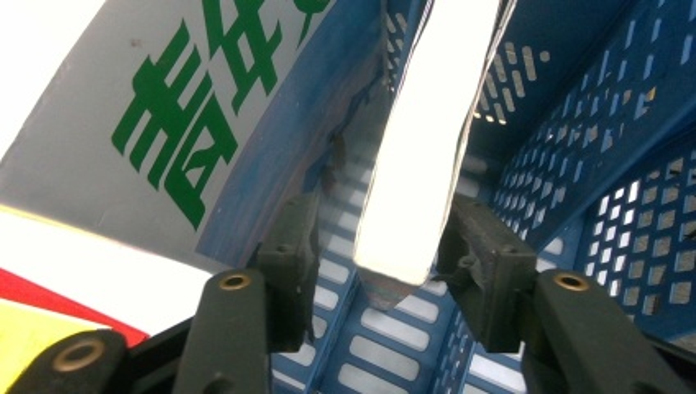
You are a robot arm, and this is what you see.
> Quick one: how much further out is the surface at x=191, y=189 than the surface at x=25, y=114? (Unit: mm)
The range offset of the surface at x=191, y=189 beyond the surface at x=25, y=114 is 53 millimetres.
> What margin of depth does the surface at x=179, y=306 have over the surface at x=173, y=215? (Unit: mm)
The distance from the camera to the surface at x=179, y=306 exceeds that to the surface at x=173, y=215 by 198 millimetres.
> Does the surface at x=611, y=291 appear closer to the camera than the surface at x=232, y=207 in this picture?
no
